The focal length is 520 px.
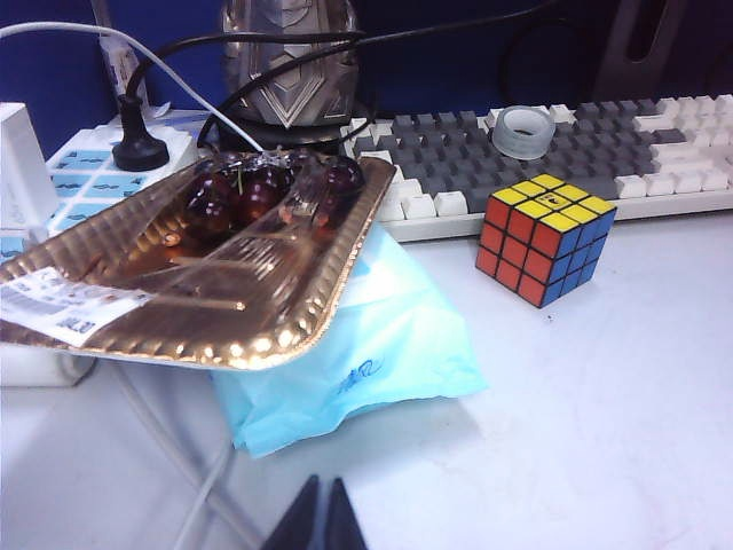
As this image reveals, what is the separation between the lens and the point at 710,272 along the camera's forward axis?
1.184 feet

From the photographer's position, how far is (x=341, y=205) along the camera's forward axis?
26.8cm

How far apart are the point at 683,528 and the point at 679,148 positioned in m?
0.314

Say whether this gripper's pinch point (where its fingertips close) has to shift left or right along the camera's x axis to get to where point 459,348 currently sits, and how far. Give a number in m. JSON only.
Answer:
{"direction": "right", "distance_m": 0.048}

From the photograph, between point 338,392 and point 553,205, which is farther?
point 553,205

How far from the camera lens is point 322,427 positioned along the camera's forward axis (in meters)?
0.221

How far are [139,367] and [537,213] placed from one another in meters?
0.241

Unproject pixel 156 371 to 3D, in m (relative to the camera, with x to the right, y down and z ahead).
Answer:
(-0.117, 0.051, 0.278)

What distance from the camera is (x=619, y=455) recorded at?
24.3 cm

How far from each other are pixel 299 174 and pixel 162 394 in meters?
0.141

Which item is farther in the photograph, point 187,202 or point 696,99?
point 696,99

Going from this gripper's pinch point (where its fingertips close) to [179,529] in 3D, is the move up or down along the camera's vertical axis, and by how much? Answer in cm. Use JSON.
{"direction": "down", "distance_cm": 6.5}

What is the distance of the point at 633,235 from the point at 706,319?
0.306ft

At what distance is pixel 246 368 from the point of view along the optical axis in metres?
0.158

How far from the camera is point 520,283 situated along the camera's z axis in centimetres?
33.1

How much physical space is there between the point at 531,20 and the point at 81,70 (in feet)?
1.407

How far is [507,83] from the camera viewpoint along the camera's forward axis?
564 mm

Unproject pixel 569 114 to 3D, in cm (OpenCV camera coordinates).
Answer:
(17.0, -14.3, 46.0)

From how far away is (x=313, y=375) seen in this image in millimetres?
216

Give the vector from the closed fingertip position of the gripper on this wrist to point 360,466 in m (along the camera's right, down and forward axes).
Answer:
(0.002, 0.048, 0.141)

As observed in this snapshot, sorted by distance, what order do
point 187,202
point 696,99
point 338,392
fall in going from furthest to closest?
point 696,99, point 187,202, point 338,392

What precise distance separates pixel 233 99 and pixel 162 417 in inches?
11.24

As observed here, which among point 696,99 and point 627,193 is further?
point 696,99

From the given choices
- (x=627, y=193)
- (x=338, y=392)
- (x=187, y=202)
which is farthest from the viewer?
(x=627, y=193)

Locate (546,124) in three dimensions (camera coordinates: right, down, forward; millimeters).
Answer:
(134, -119, 409)

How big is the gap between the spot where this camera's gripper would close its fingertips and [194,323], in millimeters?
99

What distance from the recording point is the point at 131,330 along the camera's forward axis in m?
0.173
